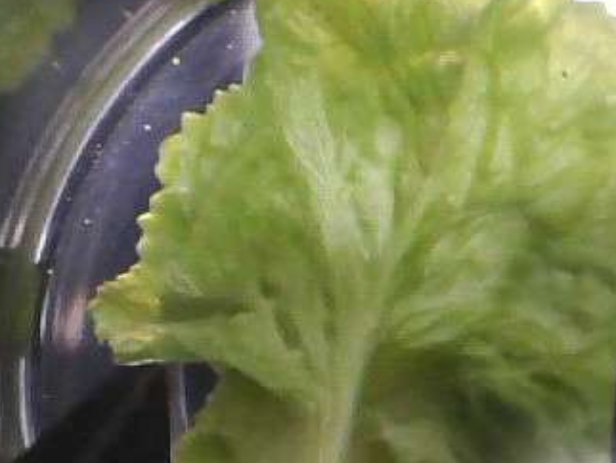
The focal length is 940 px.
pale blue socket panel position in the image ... No pale blue socket panel in view.
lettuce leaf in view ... Yes.
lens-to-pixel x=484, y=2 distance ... 13 cm.
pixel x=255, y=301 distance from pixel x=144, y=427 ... 3 cm.
